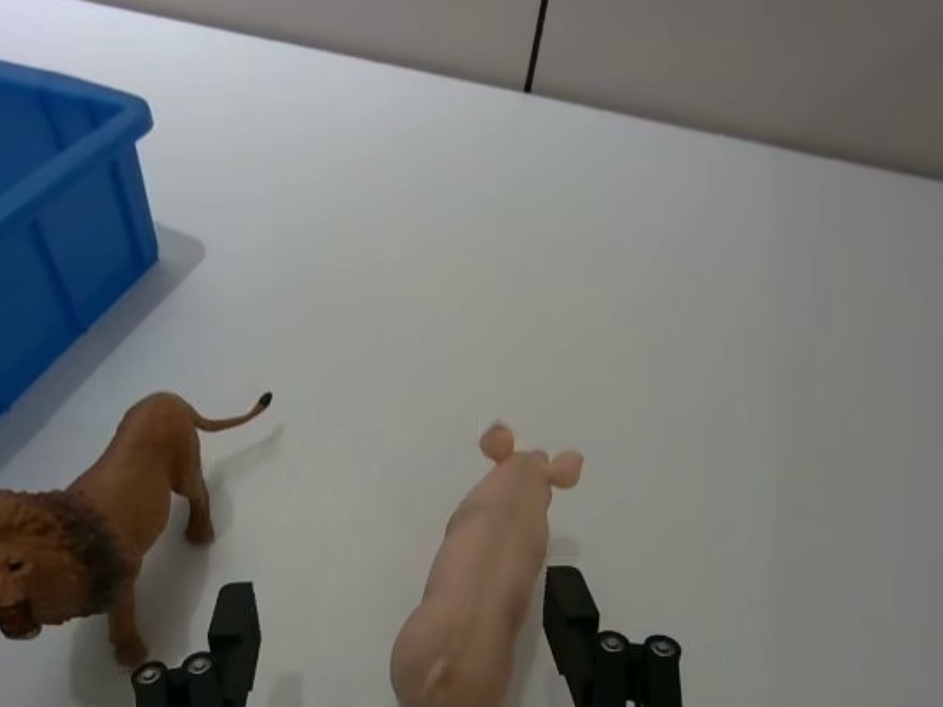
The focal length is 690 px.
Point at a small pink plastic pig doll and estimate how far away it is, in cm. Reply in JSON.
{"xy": [451, 653], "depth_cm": 16.9}
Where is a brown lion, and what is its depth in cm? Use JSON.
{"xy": [48, 557], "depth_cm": 15.4}
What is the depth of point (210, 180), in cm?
37.1
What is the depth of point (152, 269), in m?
0.320
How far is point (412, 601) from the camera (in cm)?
22.0
